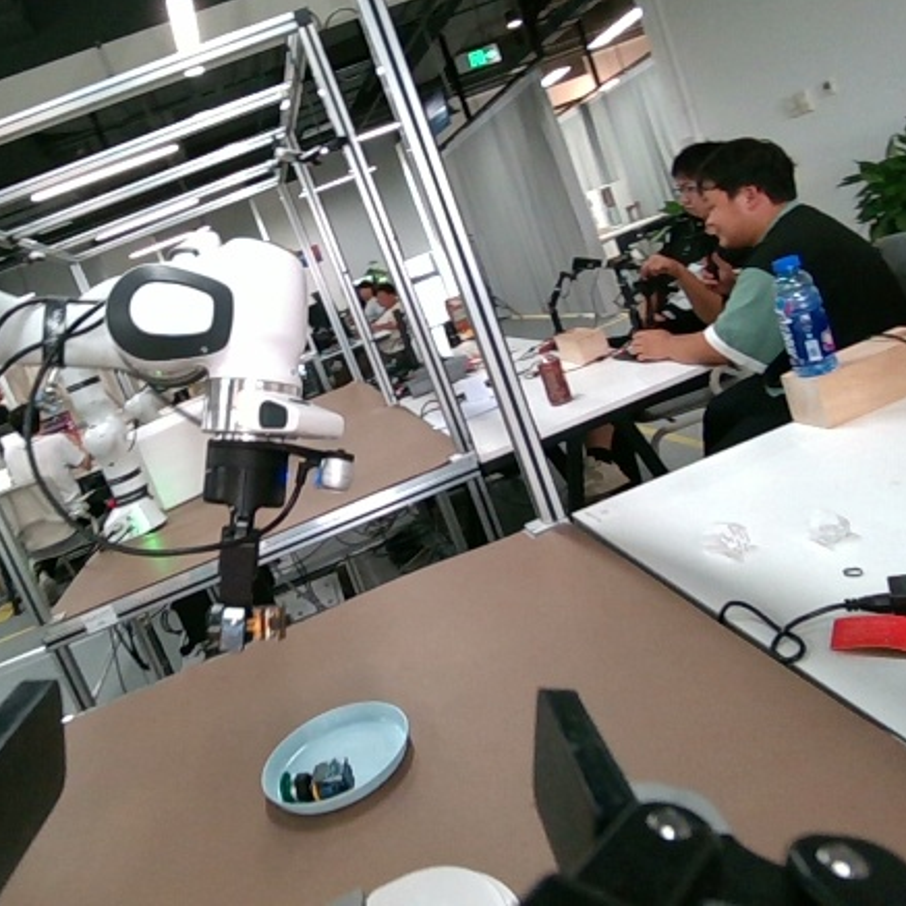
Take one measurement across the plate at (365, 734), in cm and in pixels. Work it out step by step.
Actual size ≈ 18.2 cm
Opposite edges: (267, 794), (408, 723)
Size in pixels = √((408 - 267)² + (794 - 723)²) = 158 px
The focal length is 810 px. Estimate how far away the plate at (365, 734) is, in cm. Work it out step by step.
Depth = focal length × actual size / size in pixels = 810 × 18.2 / 158 = 93.3 cm
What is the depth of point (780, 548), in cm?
106.5
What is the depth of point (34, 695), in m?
0.141
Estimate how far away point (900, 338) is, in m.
1.429
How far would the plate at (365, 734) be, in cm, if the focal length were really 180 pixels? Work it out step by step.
Depth = focal length × actual size / size in pixels = 180 × 18.2 / 158 = 20.7 cm
